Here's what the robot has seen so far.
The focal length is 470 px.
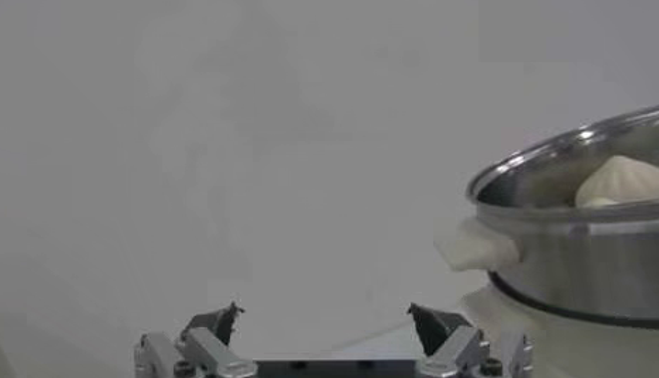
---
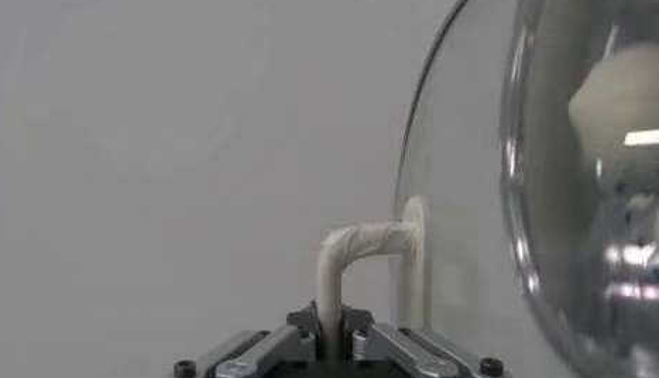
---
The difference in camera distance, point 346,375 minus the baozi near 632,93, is -11.8 centimeters.
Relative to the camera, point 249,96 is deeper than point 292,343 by 34.9 centimeters.
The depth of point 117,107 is 51.2 centimeters.
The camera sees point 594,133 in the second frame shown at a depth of 30.6 centimeters.
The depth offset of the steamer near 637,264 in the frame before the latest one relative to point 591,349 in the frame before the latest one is -4.0 centimeters.
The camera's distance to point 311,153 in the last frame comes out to 53.9 centimeters.
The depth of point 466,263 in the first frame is 32.5 centimeters.
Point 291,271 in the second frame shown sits 53.9 centimeters from the camera.
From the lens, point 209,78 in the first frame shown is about 60.7 centimeters away.
